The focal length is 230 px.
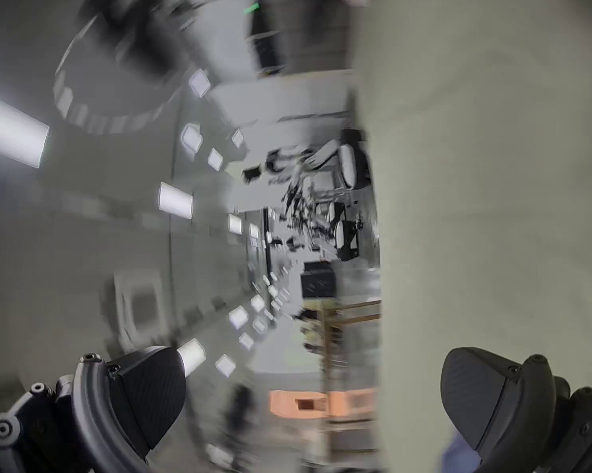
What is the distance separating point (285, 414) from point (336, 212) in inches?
264.87

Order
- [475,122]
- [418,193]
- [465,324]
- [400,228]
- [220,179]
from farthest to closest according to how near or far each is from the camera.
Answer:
[220,179] → [400,228] → [418,193] → [465,324] → [475,122]

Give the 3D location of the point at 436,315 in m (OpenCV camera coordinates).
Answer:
(0.348, 0.200, 0.471)

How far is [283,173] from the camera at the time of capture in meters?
2.590

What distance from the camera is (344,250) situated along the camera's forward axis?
3.714 m

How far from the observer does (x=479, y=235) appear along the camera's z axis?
0.309 metres

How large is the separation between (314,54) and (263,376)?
302.06 inches

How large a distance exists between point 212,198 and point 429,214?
6.400 metres

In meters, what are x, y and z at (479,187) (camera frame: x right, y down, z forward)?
(0.308, -0.085, 0.293)

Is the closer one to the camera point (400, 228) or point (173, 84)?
point (400, 228)

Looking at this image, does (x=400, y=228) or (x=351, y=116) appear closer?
(x=400, y=228)

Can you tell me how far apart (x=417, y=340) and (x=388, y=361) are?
1.195 ft

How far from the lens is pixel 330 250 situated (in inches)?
153.10

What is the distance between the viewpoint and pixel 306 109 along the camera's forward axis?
2987 mm

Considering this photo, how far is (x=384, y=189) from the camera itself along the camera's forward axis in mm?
847

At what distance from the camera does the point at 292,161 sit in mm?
2431

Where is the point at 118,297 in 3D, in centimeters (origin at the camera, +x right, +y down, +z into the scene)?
(-233.4, 77.3, 231.7)

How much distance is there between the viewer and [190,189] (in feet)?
20.447

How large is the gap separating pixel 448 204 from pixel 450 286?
0.181m

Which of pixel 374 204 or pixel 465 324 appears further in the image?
pixel 374 204

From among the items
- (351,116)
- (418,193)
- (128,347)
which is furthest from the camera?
(351,116)

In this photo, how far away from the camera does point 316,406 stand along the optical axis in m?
6.035

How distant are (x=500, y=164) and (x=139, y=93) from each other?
167.3 cm
